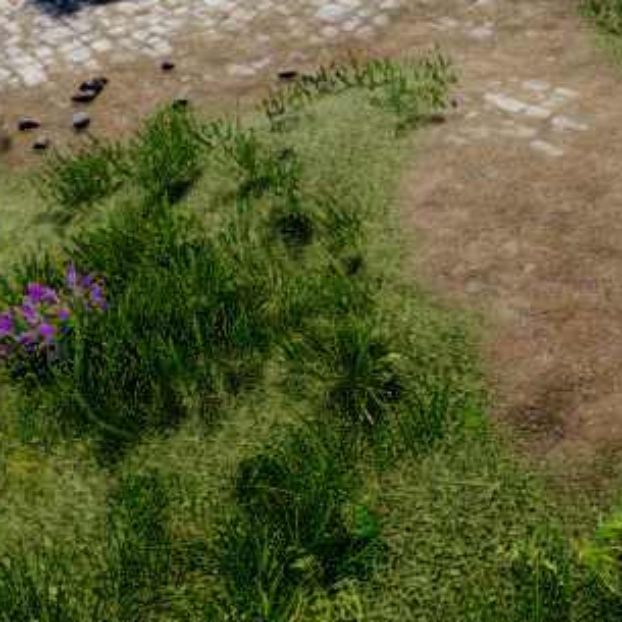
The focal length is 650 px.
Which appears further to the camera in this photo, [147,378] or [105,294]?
[105,294]

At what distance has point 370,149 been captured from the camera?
6.07m

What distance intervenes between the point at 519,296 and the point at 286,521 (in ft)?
6.54

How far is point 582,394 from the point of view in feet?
12.5

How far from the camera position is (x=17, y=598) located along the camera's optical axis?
3696mm

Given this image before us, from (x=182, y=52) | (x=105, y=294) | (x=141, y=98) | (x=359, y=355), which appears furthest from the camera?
(x=182, y=52)

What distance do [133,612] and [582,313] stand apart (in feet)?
9.92

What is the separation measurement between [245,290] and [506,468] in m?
2.32

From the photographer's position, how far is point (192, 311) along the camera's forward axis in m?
4.80

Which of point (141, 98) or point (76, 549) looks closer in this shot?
point (76, 549)

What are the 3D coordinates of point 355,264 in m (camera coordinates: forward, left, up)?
(4.95, -0.36, 0.37)

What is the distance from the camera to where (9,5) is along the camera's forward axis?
10462 millimetres

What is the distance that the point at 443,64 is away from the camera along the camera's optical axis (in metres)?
7.02

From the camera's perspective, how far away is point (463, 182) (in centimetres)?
523

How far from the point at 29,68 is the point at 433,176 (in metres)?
6.38

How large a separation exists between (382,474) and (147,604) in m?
1.28

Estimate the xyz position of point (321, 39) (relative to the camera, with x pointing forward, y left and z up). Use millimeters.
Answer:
(8569, -147, 3702)

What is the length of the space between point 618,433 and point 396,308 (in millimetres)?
1628

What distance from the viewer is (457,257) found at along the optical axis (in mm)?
4644

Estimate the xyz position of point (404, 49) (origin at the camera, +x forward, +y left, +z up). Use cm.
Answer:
(805, -122, 341)

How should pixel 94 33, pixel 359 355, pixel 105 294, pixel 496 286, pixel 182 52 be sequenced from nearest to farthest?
pixel 359 355 → pixel 496 286 → pixel 105 294 → pixel 182 52 → pixel 94 33

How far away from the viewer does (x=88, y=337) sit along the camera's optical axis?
4891 millimetres

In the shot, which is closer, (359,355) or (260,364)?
(359,355)
